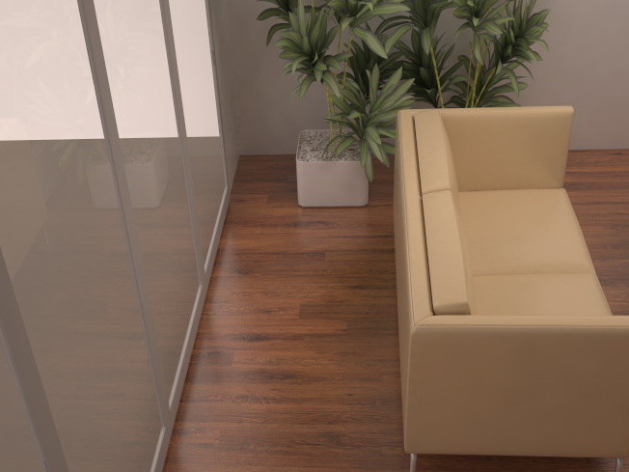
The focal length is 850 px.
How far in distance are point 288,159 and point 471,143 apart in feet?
5.37

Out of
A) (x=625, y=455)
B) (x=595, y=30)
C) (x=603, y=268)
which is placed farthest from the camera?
(x=595, y=30)

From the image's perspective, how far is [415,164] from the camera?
3932 millimetres

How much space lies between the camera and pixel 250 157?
5.79 m

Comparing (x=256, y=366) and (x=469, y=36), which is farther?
(x=469, y=36)

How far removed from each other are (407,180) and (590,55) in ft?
7.12

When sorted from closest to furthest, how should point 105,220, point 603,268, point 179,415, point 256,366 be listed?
point 105,220 → point 179,415 → point 256,366 → point 603,268

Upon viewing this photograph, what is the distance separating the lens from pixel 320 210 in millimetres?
5178

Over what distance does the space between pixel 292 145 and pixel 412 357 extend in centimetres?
299

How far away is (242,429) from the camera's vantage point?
144 inches

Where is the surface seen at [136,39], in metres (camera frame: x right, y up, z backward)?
(-0.65, 0.72, -3.17)

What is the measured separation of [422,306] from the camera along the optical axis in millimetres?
3040

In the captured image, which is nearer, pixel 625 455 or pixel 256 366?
pixel 625 455

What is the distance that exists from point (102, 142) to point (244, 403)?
1.53m

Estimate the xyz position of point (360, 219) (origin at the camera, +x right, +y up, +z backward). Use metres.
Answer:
(0.27, 0.09, -5.08)

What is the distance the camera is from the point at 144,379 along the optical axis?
3.19m

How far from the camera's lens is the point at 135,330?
121 inches

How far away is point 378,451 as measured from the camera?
352 cm

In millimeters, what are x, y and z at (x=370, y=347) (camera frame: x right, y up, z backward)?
(271, -534, -4089)

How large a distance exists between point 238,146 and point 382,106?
51.4 inches

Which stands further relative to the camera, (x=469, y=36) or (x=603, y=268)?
(x=469, y=36)

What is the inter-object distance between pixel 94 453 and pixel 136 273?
2.44 ft

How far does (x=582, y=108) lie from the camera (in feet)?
18.2
